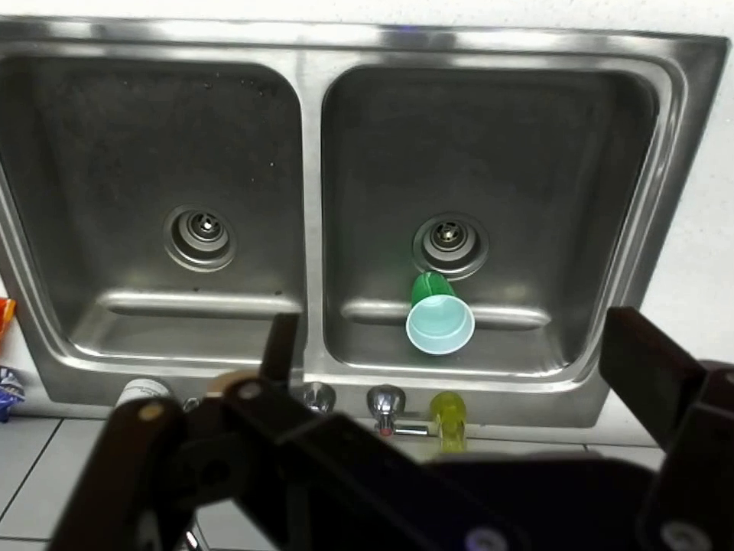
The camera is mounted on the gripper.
Operator: What depth would a depth sensor at the camera report for point (x=485, y=305)? Roughly is fine. Say it as you would aloud.
Robot: Eighty-seven centimetres
Operator: Camera distance of the sink @ (x=312, y=192)? Roughly is fine. Say it as you would aloud.
Robot: Sixty-five centimetres
Operator: Find out if point (x=447, y=402) is farther than 40 centimetres from the camera
Robot: Yes
Operator: From the camera, how far is point (x=403, y=220)? Roughly is fine. Say it as you would aloud.
Robot: Eighty-one centimetres
Operator: does the camera sit more than 4.5 centimetres from point (x=238, y=463)
Robot: Yes
